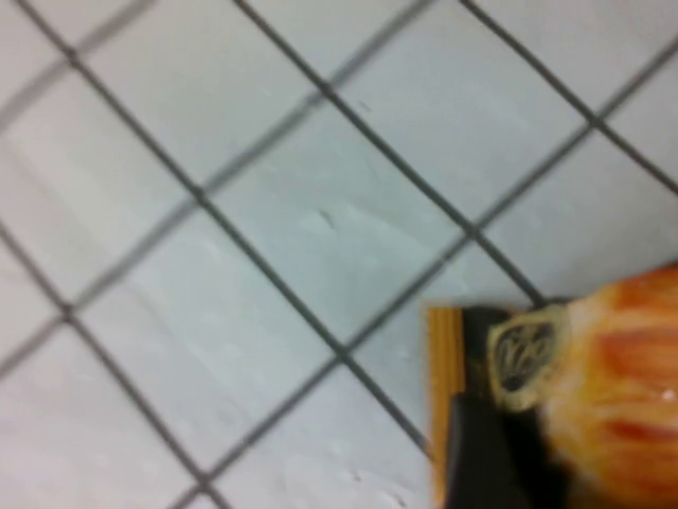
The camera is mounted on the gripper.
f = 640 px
The point at [456, 186] sits 5.9 inches from the camera.
The estimated depth of the point at [108, 426] from the camera is 5.6 inches.
The camera sees the point at [119, 95] at a depth of 6.2 inches.
The point at [575, 25] is at a depth of 6.1 inches.
The z-distance from the camera to the point at [91, 491] is 5.5 inches.
From the look of it, the point at [217, 281] is 5.8 inches from the camera.
